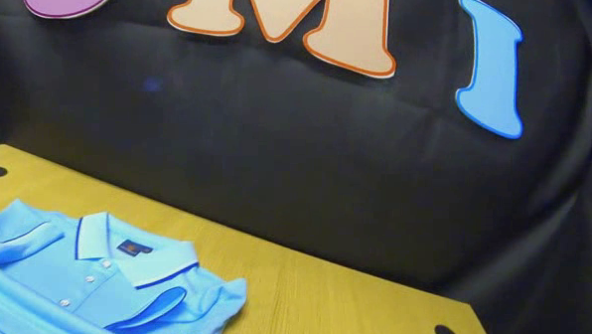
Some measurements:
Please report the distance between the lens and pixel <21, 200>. 33.8 centimetres.
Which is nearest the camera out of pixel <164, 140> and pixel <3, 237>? Pixel <3, 237>.
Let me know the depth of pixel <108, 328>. 20.6 centimetres.
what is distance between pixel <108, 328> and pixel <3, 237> 21.2 centimetres.
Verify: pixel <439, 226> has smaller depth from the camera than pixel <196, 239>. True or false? False.
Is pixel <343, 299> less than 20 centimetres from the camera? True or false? False.
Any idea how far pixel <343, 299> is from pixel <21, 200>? 51.6 centimetres.
